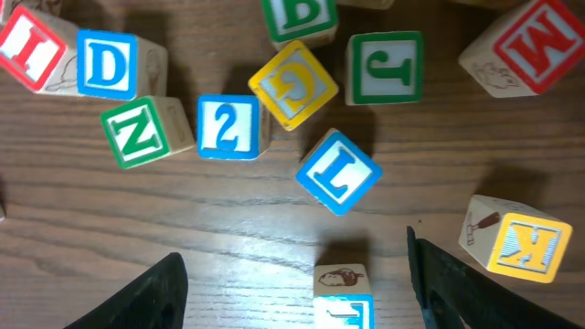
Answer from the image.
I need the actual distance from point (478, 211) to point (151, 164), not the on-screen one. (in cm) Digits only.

18.5

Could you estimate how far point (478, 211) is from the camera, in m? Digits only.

0.154

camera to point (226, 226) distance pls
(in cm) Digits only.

18.0

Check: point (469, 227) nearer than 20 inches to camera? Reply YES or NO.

YES

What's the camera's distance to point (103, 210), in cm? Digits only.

18.6

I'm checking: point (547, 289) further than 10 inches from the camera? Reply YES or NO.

NO

